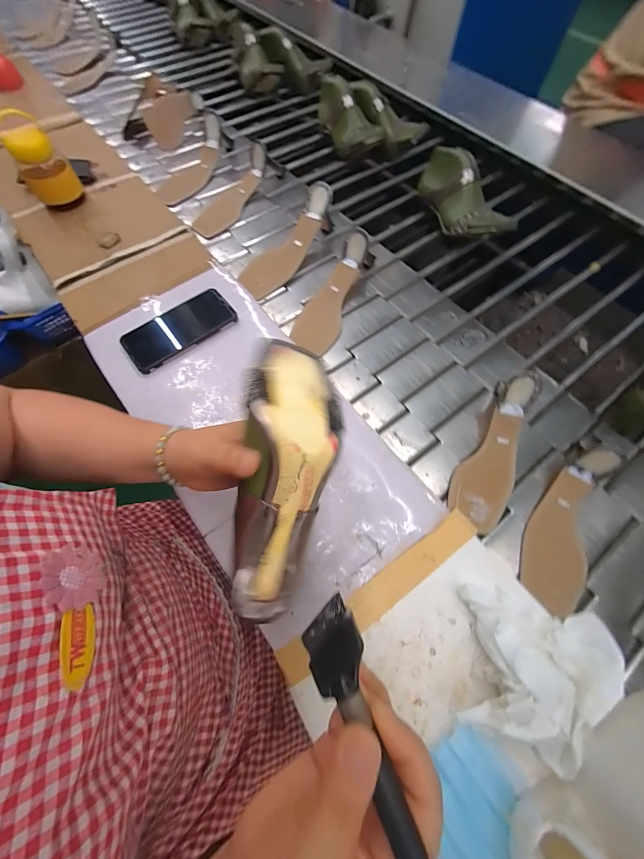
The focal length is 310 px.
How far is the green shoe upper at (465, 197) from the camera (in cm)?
61.3
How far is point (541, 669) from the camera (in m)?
0.257
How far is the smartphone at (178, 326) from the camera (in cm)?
46.7
